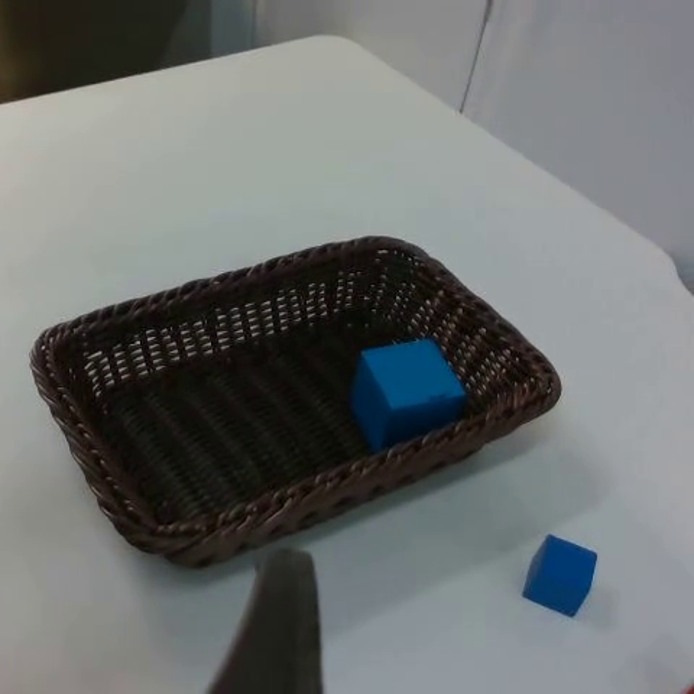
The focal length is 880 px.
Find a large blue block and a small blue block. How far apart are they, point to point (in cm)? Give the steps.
Large blue block: at (408, 391), depth ≈ 53.2 cm
Small blue block: at (563, 573), depth ≈ 49.2 cm
Difference in the image plane ≈ 12.6 cm
Depth difference = 53.2 - 49.2 = 4.0 cm
Total distance = sqrt(difference in the image plane^2 + depth difference^2) = sqrt(12.6^2 + 4.0^2) = 13.2 cm
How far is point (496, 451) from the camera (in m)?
0.59
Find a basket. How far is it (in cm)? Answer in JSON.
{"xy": [78, 418], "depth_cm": 49.6}
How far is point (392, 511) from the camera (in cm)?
55.0
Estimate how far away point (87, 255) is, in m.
0.71
